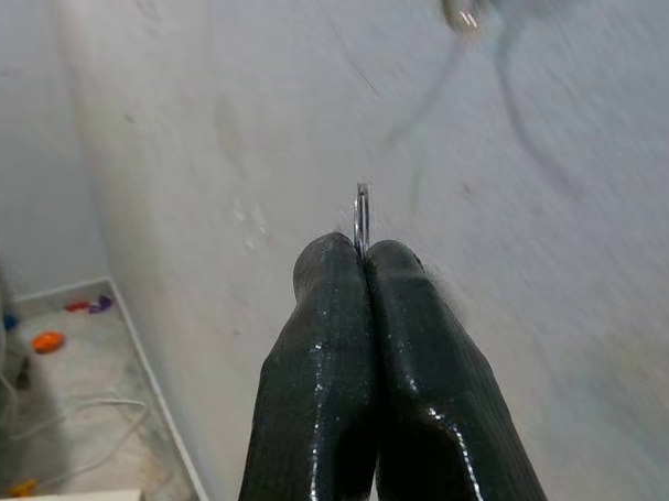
- what is distance of pixel 201,95 to the camera
- 420 mm
- what is distance of pixel 326,377 to the camera
- 58 mm
- what is distance of pixel 110,135 to the camera
- 920 mm
